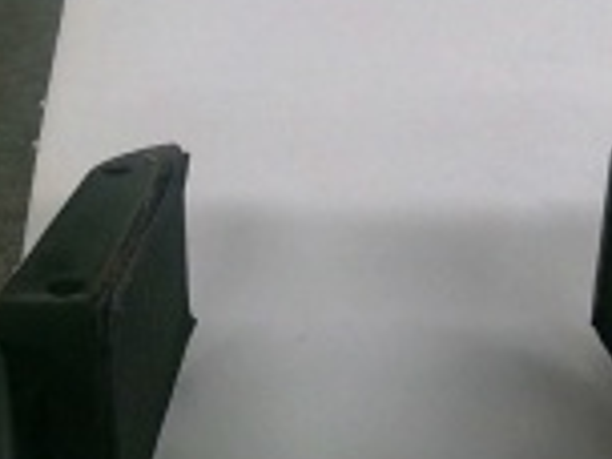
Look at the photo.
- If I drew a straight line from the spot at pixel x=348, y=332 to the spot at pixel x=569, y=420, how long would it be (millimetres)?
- 31 millimeters.
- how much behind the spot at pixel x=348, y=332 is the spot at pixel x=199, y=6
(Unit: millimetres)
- 30 millimeters.
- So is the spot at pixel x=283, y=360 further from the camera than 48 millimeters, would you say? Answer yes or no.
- Yes.
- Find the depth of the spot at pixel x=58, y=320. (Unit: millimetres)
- 70 millimeters.
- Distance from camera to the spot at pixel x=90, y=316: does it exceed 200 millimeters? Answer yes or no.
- No.
